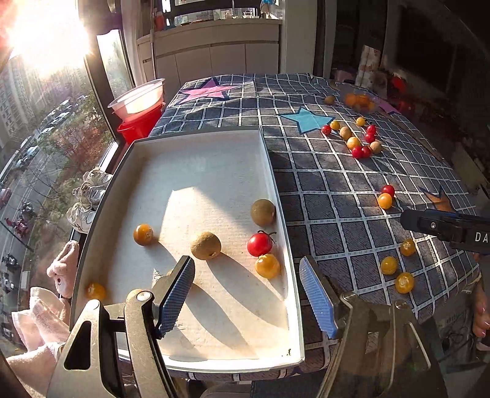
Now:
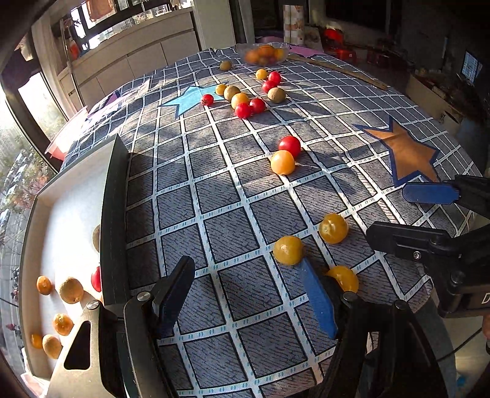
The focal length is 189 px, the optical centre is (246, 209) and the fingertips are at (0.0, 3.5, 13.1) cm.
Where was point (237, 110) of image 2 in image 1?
[353, 151]
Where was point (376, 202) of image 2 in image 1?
[426, 241]
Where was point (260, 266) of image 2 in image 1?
[372, 259]
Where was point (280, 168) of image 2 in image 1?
[384, 204]
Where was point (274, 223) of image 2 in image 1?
[379, 236]
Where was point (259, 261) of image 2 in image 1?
[371, 256]
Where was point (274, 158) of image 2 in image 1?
[382, 197]
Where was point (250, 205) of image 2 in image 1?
[367, 221]
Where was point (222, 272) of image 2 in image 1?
[352, 257]
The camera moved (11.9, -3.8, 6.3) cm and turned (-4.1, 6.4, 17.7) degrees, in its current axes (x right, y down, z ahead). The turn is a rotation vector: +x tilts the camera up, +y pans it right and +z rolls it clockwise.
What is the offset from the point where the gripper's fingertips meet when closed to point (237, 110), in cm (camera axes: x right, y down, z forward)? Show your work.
Same point in image 1: (353, 151)
Lens distortion: too large to triangulate
Depth ≈ 21.0 cm
Right of the camera ≈ -1.2 cm
Down from the camera ≈ -12.1 cm
Offset = (right, down, depth) - fingertips = (-1.2, -12.1, 21.0) - (0.0, 3.5, 13.1) = (-1.2, -15.6, 7.9) cm
Between the fingers? no
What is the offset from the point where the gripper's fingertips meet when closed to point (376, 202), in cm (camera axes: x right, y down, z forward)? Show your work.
Same point in image 1: (426, 241)
Lens distortion: too large to triangulate
Depth ≈ 14.0 cm
Right of the camera ≈ 11.5 cm
Down from the camera ≈ -0.6 cm
Offset = (right, down, depth) - fingertips = (11.5, -0.6, 14.0) - (0.0, 3.5, 13.1) = (11.5, -4.1, 0.9) cm
Between the fingers? no
